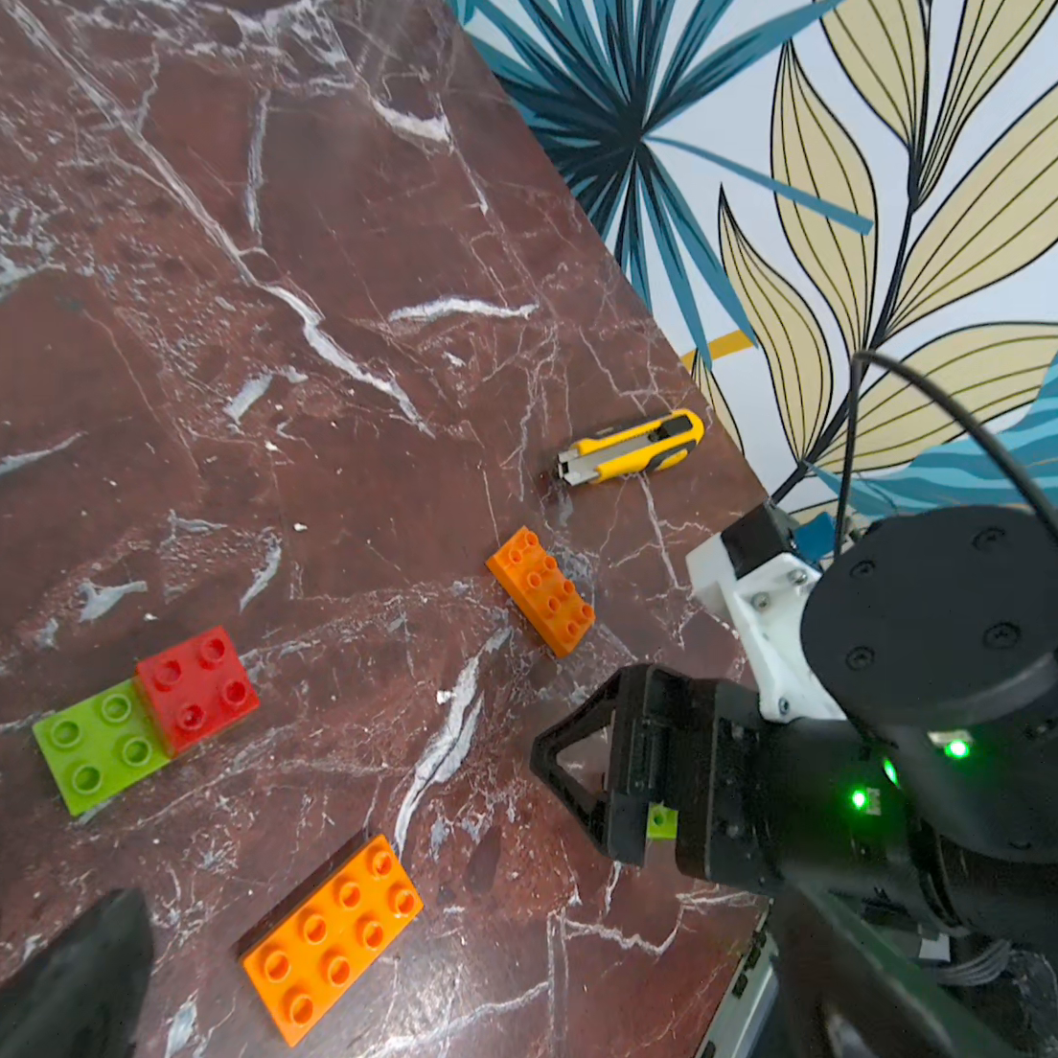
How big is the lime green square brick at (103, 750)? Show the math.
Physical size ≈ 3.2 cm
Opposite edges: (80, 702), (122, 789)
Size in pixels = √((122 − 80)² + (789 − 702)²) = 97 px
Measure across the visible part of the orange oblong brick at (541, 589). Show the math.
Physical size ≈ 6.3 cm
Opposite edges: (505, 543), (580, 639)
Size in pixels = √((580 − 505)² + (639 − 543)²) = 122 px
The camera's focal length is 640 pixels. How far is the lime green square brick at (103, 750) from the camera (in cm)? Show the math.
Depth = focal length × physical size ÷ size in pixels = 640 × 3.2 ÷ 97 = 21.1 cm
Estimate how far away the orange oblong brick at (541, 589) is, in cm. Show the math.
Depth = focal length × physical size ÷ size in pixels = 640 × 6.3 ÷ 122 = 33.0 cm
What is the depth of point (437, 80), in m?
0.503
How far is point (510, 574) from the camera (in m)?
0.345
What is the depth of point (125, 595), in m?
0.253
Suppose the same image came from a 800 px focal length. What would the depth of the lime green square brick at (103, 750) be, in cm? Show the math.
Depth = focal length × physical size ÷ size in pixels = 800 × 3.2 ÷ 97 = 26.4 cm
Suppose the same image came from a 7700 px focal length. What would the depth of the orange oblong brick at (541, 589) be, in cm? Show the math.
Depth = focal length × physical size ÷ size in pixels = 7700 × 6.3 ÷ 122 = 397.6 cm
